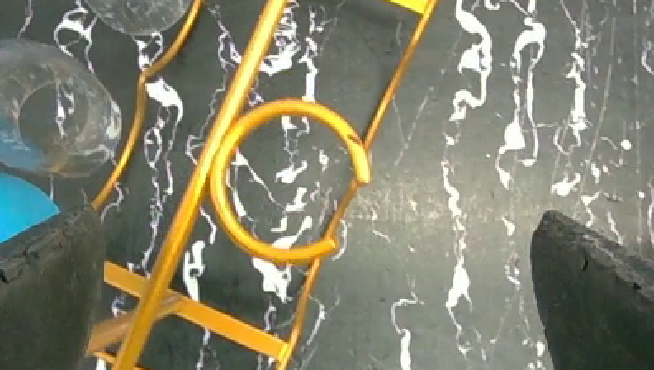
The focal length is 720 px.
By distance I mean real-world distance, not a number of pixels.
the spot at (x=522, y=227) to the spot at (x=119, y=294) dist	11 in
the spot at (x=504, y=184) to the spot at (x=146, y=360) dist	11 in
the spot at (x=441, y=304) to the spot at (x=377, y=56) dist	7 in
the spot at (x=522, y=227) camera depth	19 in
